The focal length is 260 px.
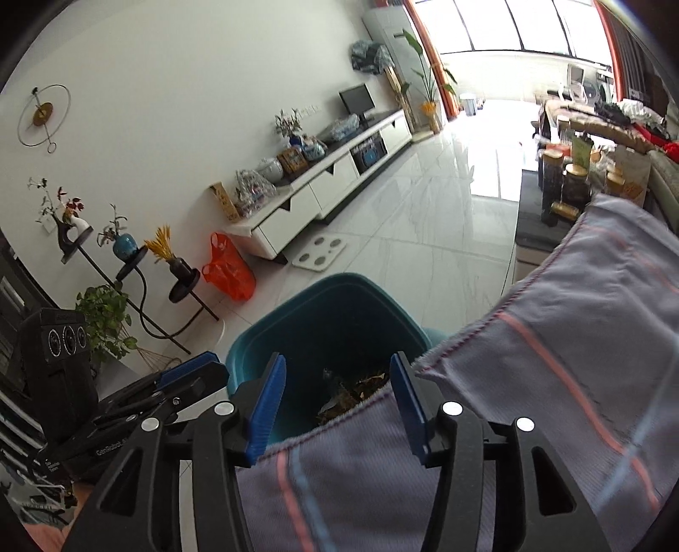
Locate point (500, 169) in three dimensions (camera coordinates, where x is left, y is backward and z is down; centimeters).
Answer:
(-122.9, -149.0, -91.5)

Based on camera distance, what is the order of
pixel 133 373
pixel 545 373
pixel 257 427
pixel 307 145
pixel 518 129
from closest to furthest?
pixel 257 427, pixel 545 373, pixel 133 373, pixel 307 145, pixel 518 129

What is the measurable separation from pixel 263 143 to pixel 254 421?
1903mm

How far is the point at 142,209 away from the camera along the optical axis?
113.9 cm

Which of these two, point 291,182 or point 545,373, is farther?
point 291,182

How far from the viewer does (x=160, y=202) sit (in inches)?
47.46

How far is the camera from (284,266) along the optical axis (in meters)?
1.59

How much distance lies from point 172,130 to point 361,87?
1775 mm

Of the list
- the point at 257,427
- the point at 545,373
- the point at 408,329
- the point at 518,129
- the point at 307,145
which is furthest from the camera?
the point at 518,129

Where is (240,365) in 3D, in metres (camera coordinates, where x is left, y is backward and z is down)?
(0.110, -0.280, 0.084)

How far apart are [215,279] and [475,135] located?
8.819ft

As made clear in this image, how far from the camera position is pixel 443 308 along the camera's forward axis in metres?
0.97

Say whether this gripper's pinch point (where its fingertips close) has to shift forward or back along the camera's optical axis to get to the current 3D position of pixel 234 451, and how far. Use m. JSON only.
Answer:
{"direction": "back", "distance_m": 0.068}

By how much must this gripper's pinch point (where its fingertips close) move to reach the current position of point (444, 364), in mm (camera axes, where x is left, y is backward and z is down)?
(-59, -1, 3)

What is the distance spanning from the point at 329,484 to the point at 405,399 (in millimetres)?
67

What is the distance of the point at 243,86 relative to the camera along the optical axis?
1.30 m

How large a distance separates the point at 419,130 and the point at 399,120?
517 millimetres

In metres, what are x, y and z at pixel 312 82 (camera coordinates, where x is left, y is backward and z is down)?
(0.196, -1.656, -1.765)

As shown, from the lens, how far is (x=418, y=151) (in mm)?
2119

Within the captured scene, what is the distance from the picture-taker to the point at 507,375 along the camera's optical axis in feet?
0.36

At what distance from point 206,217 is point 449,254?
1.40 m

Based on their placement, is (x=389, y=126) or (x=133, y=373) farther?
(x=389, y=126)

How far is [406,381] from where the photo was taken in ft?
0.30

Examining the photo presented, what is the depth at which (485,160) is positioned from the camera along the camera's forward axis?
5.371ft

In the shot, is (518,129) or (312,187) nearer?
(312,187)

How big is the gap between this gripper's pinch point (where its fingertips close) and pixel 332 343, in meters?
0.22

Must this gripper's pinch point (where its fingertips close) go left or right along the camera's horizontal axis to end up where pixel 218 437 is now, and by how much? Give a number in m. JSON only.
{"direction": "left", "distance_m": 0.035}
